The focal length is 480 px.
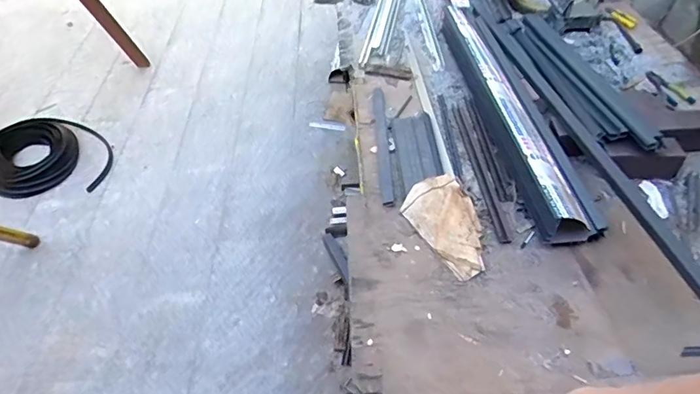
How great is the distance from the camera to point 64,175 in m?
2.41

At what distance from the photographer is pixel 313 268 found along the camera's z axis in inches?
78.45

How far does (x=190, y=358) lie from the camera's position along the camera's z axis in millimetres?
1737

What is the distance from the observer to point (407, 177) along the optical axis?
1.31 m

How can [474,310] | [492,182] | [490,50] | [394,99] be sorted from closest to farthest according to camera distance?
[474,310]
[492,182]
[394,99]
[490,50]

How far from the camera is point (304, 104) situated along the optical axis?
2847mm

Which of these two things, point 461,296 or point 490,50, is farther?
point 490,50

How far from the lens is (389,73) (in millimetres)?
1700

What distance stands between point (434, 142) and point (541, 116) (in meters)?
0.35

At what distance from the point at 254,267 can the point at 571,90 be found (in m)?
1.37

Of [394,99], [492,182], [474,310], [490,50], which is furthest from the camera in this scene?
[490,50]

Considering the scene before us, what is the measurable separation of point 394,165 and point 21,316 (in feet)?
5.17

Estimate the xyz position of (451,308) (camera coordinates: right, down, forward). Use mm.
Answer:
(217, 240, 1035)

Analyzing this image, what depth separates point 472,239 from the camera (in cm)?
116.1

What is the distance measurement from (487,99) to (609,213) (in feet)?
1.57

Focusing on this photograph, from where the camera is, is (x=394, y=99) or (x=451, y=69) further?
(x=451, y=69)

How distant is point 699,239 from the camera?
1223 millimetres

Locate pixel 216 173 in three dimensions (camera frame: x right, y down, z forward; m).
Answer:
(-0.670, -0.116, 2.413)

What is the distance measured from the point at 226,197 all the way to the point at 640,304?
1.76m

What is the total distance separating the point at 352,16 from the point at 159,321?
1459 mm

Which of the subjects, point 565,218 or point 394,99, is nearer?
point 565,218

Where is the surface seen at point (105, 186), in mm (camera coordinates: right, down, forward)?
(-1196, -49, 2353)

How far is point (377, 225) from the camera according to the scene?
1213 mm
